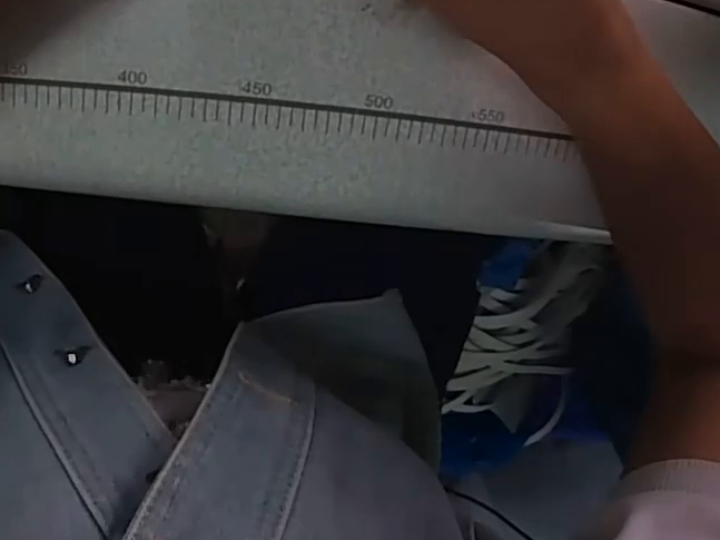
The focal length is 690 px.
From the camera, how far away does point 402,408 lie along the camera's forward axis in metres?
0.48

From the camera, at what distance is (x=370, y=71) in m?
0.27

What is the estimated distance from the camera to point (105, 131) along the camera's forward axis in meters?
0.26

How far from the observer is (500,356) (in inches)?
36.18

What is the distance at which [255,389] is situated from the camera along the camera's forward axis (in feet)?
0.92

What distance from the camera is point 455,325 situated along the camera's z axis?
0.51 m

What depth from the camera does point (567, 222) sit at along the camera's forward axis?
0.32 metres

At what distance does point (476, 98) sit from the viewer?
0.28m
